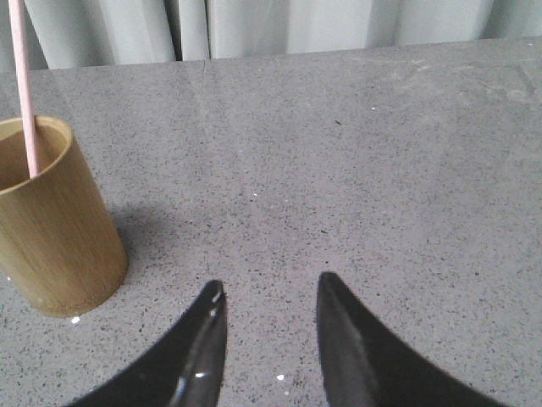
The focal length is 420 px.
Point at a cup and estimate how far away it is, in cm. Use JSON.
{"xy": [63, 256], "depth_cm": 27.4}
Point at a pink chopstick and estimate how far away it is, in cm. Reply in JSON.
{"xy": [23, 51], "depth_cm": 27.8}
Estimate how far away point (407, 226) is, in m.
0.37
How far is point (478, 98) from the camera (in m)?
0.52
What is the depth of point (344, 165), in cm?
43.5
